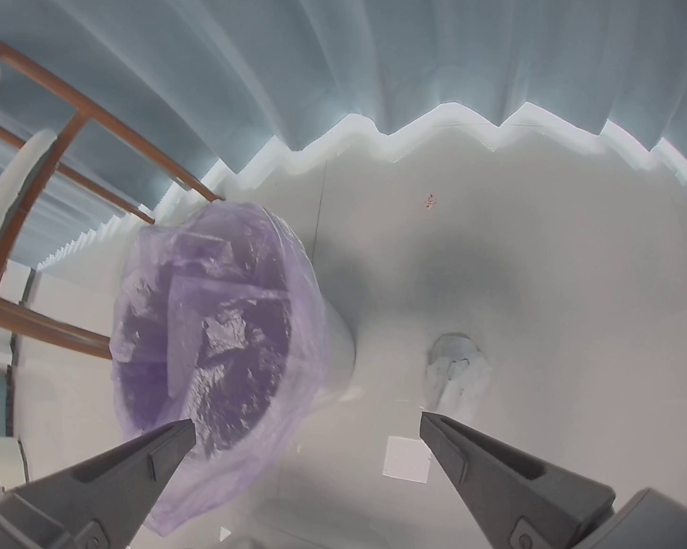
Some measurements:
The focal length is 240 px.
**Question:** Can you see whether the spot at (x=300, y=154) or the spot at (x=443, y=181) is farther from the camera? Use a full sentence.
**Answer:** Of the spot at (x=300, y=154) and the spot at (x=443, y=181), the one sitting further away is the spot at (x=300, y=154).

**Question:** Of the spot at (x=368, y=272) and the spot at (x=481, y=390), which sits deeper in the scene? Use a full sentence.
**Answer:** As for the spot at (x=368, y=272) and the spot at (x=481, y=390), the farther away is the spot at (x=368, y=272).

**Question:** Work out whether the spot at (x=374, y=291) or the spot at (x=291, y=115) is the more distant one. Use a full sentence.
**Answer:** When the spot at (x=374, y=291) and the spot at (x=291, y=115) are compared by camera distance, the farther is the spot at (x=291, y=115).

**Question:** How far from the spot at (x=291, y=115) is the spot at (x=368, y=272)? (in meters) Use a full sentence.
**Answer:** From the spot at (x=368, y=272) to the spot at (x=291, y=115) it is 0.378 m.

